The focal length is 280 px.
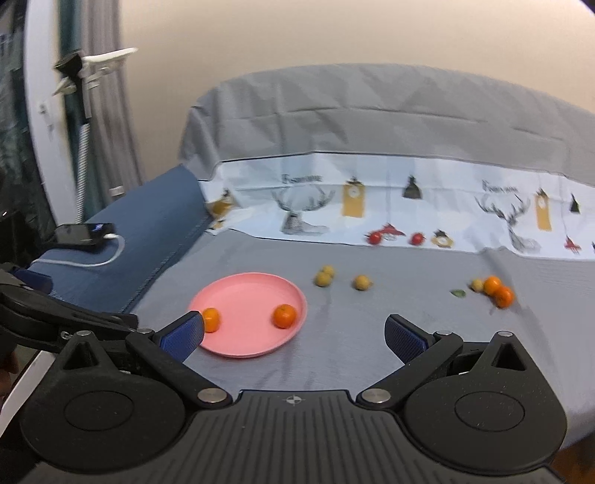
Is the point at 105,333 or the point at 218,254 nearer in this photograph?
the point at 105,333

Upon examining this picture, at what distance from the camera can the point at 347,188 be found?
2.495 feet

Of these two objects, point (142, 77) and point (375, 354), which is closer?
point (375, 354)

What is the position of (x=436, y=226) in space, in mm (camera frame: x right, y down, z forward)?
(372, -61, 667)

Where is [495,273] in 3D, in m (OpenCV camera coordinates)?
(0.430, 0.051, 0.485)

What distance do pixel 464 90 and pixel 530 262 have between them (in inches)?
20.50

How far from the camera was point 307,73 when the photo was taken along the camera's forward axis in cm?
69.4

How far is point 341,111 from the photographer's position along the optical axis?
696 millimetres

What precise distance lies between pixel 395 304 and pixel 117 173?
1.035 m

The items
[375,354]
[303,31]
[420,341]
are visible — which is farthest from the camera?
[303,31]

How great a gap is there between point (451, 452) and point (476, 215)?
31.37 inches

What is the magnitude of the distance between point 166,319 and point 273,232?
361mm

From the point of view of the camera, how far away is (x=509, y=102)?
58.5 centimetres

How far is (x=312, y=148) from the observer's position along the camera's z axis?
746 mm

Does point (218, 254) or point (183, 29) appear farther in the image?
point (183, 29)

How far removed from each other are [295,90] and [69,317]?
785 millimetres

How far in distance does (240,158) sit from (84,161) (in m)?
0.537

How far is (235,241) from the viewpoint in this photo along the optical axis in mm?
684

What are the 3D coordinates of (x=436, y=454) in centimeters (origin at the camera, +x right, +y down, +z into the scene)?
(2.6, 3.8, 3.6)

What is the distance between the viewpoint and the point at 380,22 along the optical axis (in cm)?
65.8

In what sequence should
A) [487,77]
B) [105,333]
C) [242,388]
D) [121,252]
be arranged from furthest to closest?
[487,77] → [121,252] → [242,388] → [105,333]

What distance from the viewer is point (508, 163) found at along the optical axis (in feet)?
2.083

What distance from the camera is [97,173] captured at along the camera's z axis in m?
0.810
